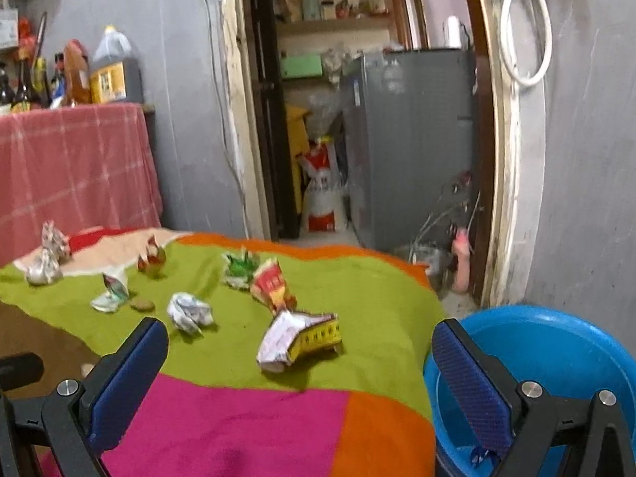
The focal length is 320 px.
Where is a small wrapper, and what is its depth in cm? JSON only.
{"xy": [294, 334], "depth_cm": 20.1}
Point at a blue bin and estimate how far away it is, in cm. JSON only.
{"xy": [515, 334], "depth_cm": 30.3}
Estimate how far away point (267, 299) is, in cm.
28.6
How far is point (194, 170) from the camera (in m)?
0.785
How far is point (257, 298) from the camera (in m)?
0.300
